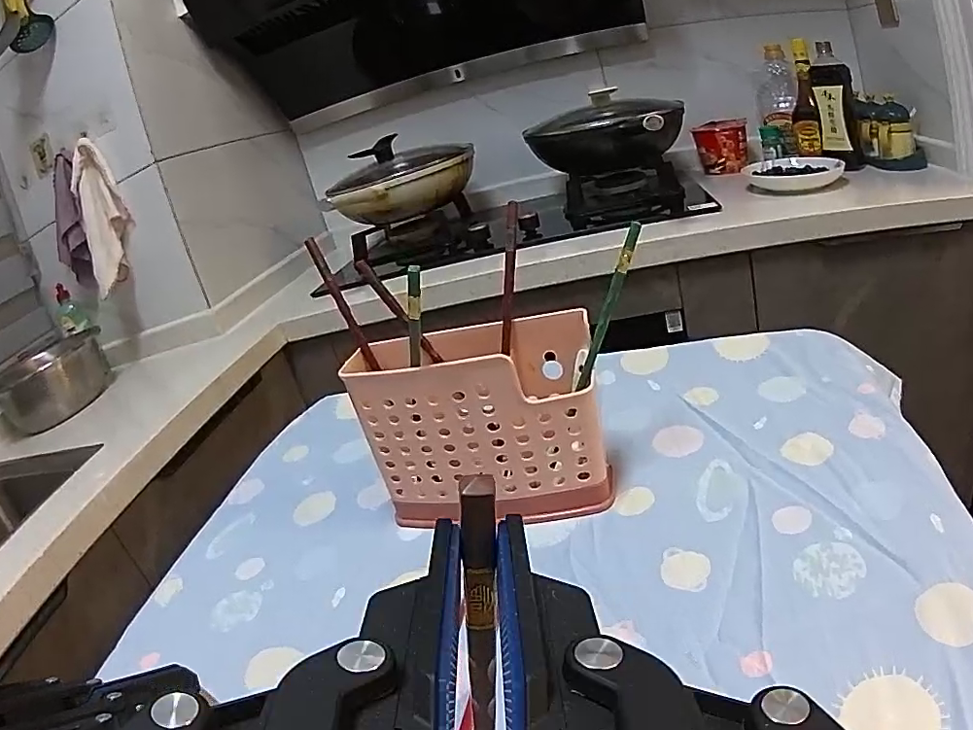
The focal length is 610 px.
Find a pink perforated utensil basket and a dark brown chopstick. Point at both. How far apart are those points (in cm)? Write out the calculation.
Pink perforated utensil basket: at (496, 414), depth: about 42.9 cm
Dark brown chopstick: at (506, 318), depth: about 45.5 cm
Difference in the image plane: about 7.2 cm
Depth difference = 45.5 - 42.9 = 2.6 cm
Total distance = sqrt(difference in the image plane^2 + depth difference^2) = sqrt(7.2^2 + 2.6^2) = 7.7 cm
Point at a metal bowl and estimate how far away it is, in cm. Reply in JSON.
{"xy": [52, 383], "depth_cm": 87.4}
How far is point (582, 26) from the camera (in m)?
1.138
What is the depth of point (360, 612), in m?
0.417
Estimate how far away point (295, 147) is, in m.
1.420
